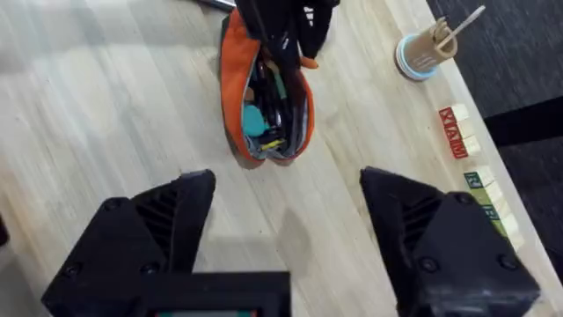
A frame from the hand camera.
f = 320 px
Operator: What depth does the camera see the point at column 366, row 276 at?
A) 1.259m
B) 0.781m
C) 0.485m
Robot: C
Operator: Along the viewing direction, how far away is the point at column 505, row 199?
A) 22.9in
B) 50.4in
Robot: A
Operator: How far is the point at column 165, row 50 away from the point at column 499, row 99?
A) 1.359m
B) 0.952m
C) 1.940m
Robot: C
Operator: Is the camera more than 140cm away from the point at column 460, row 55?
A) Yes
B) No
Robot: A
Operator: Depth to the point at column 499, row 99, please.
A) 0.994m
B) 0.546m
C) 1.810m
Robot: C
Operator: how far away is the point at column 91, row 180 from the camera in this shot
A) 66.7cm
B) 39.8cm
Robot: B
